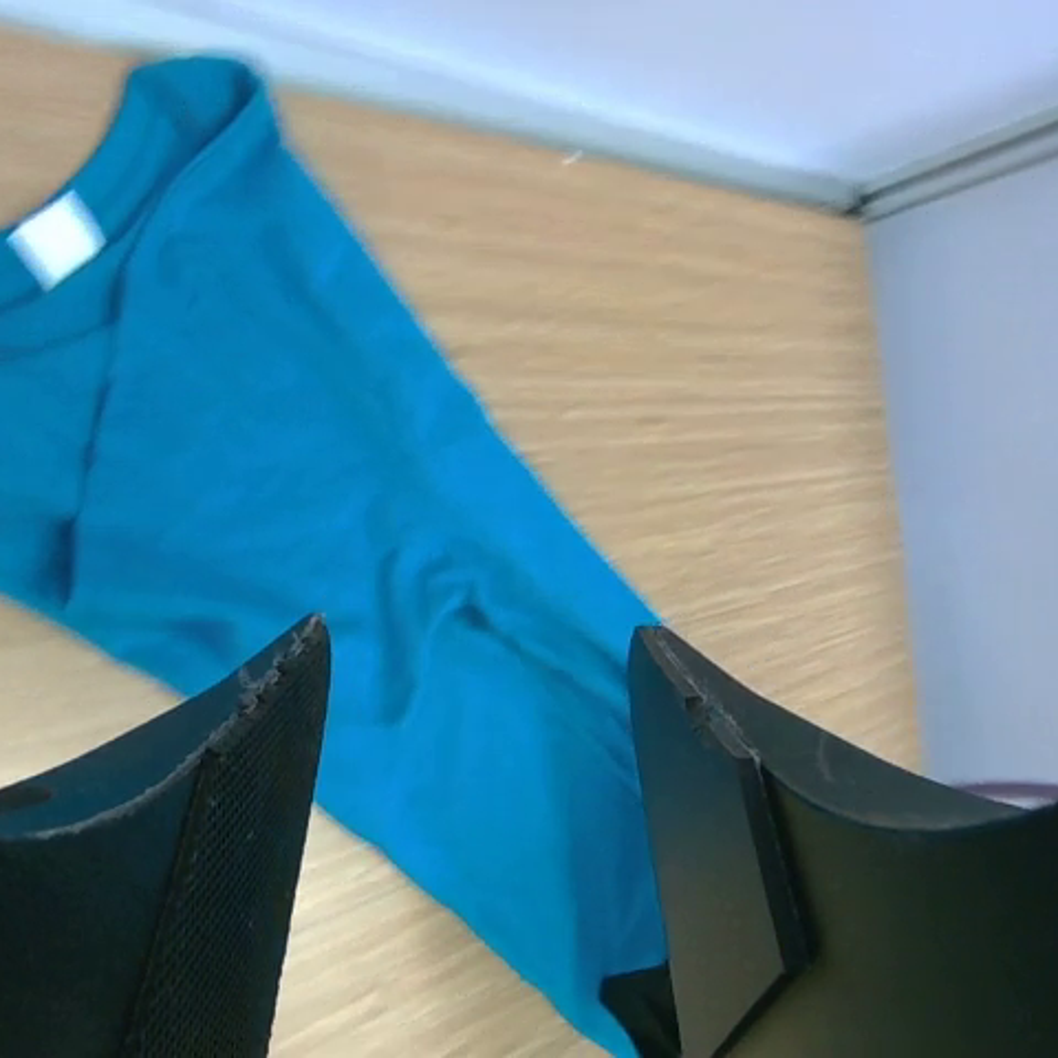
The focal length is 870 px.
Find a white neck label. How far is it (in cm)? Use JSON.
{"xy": [58, 236], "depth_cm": 32.6}
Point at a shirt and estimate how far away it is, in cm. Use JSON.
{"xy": [239, 486], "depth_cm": 35.9}
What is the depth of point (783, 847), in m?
0.075
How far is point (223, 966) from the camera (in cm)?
8.9
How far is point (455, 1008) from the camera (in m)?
0.419
